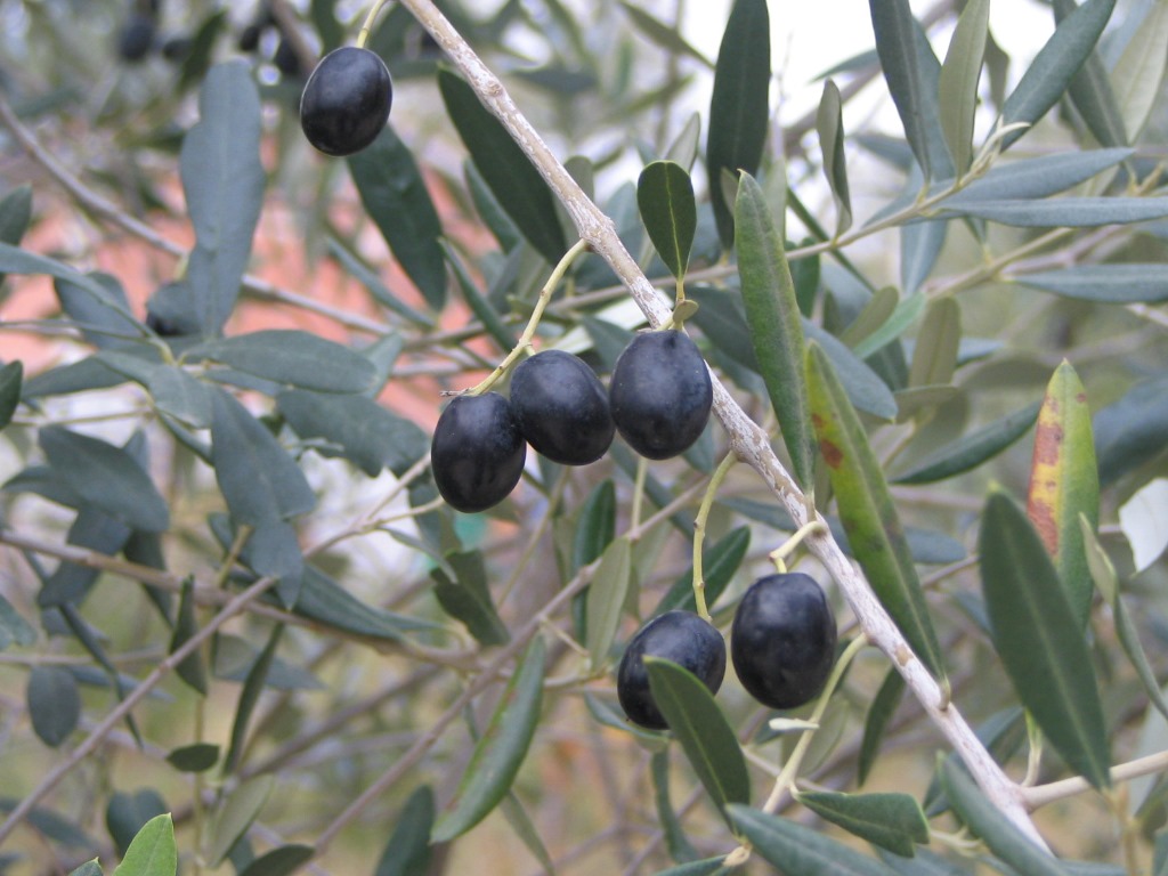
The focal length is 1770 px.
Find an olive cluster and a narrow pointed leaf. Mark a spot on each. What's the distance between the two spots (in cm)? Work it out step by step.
Olive cluster: pixel (570, 416), depth ≈ 26.3 cm
Narrow pointed leaf: pixel (868, 511), depth ≈ 25.7 cm
Difference in the image plane ≈ 4.6 cm
Depth difference = 26.3 − 25.7 = 0.6 cm
Distance = √(difference in the image plane² + depth difference²) = √(4.6² + 0.6²) = 4.6 cm
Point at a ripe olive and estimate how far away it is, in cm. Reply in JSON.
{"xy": [784, 640], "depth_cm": 24.9}
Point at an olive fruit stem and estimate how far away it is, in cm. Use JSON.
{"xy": [702, 532], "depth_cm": 26.4}
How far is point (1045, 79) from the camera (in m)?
0.338
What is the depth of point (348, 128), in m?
0.298
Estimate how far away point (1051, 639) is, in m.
0.237
